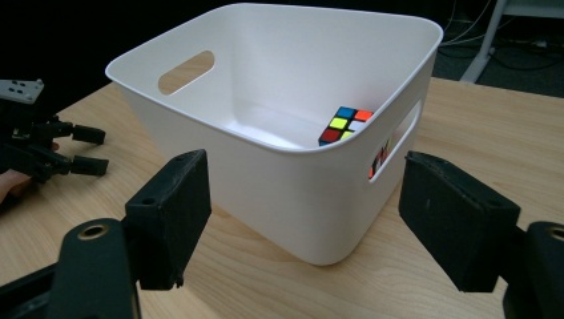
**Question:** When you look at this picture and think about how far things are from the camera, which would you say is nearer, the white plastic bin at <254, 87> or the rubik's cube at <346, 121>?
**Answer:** the rubik's cube

